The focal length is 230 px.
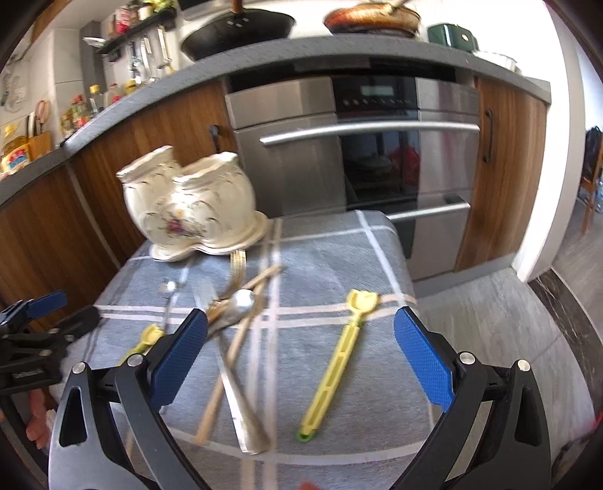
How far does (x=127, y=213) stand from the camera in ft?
1.54

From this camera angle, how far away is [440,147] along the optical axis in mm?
438

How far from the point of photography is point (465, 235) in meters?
0.60

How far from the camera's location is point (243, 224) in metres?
0.27

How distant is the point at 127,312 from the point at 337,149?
1.524ft

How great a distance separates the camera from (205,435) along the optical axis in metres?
0.12

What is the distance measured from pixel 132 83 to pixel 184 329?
3.763ft

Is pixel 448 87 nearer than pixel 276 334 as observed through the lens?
No

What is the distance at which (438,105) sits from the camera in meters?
0.38

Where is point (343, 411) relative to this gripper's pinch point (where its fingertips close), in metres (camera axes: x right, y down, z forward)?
(0.029, 0.074, -0.003)

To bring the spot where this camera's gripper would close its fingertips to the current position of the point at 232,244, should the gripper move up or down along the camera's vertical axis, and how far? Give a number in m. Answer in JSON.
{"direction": "up", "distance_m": 0.040}

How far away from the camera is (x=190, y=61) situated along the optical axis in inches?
26.19

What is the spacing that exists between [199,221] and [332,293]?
0.534 feet

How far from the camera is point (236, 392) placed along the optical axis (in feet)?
0.48

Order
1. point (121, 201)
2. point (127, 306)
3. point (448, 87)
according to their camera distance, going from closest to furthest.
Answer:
1. point (127, 306)
2. point (448, 87)
3. point (121, 201)

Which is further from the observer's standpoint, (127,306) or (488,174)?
(488,174)

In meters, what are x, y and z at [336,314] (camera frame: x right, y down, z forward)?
(0.033, 0.059, 0.195)

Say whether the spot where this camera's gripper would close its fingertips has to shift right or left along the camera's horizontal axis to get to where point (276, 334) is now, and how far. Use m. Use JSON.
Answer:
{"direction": "left", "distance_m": 0.020}

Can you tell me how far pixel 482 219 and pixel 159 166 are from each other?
827mm

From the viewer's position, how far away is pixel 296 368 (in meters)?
0.16

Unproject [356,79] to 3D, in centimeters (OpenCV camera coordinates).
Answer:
(11.2, -32.6, 35.6)

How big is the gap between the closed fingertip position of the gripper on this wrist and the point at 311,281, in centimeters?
10.5

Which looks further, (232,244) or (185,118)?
(185,118)

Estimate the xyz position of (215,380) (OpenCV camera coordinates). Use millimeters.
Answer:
(-68, 109, 158)

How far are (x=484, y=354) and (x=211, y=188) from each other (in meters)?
0.86

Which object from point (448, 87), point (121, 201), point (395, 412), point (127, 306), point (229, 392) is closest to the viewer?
point (395, 412)

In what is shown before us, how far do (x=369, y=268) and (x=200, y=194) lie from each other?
0.20m
